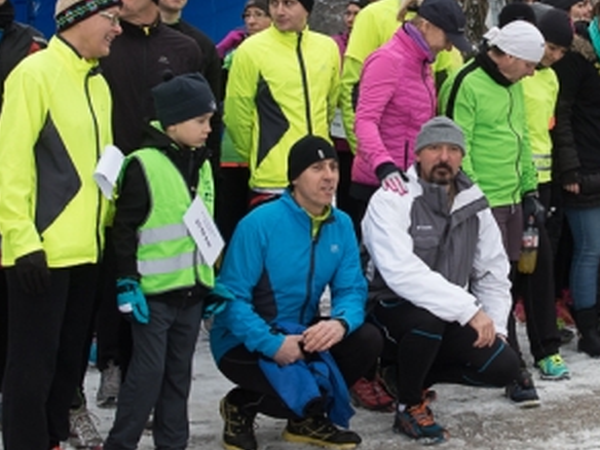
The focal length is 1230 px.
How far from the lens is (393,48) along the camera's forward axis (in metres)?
6.46

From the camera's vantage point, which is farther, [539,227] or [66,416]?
[539,227]

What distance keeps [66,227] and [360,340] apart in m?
1.43

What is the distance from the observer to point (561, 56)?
7.06 m

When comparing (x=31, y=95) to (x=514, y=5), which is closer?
(x=31, y=95)

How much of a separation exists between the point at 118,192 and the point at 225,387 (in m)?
2.03

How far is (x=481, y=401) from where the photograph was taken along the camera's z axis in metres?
6.38

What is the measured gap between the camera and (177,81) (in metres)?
5.09

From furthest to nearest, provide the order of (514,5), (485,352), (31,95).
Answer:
(514,5) > (485,352) > (31,95)

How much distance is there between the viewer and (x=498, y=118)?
6478 millimetres

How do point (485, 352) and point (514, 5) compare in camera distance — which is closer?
point (485, 352)

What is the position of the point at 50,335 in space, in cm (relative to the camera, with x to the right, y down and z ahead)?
(-97, 43, 505)

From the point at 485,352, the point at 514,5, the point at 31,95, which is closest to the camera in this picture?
the point at 31,95

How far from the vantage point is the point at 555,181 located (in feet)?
23.6

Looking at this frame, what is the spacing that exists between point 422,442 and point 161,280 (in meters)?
1.49

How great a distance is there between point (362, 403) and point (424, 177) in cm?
125

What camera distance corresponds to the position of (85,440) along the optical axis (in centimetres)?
569

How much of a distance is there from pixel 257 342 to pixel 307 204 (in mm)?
653

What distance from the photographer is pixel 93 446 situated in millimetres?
5651

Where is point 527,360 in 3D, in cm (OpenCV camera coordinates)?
(132, 80, 716)

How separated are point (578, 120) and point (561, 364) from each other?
57.0 inches

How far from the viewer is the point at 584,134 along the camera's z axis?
7.10 m

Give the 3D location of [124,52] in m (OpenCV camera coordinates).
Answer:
(-0.83, -0.83, 6.05)
